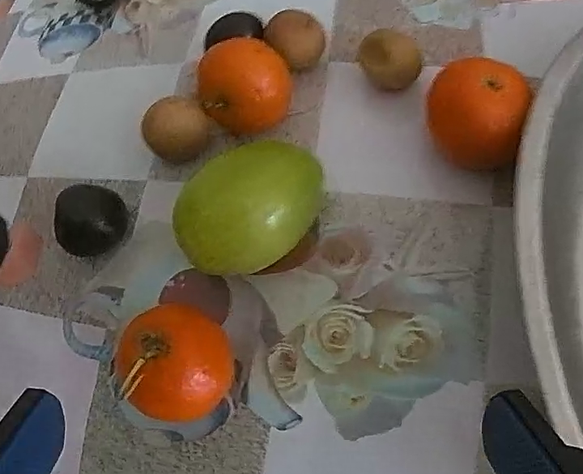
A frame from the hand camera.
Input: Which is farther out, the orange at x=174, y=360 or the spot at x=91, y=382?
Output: the spot at x=91, y=382
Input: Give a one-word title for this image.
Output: Fruit
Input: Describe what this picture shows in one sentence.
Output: Several round orange, brown and black items and one green oval fruit lie on a checkered cloth with a floral print, beside the rim of a pale container.
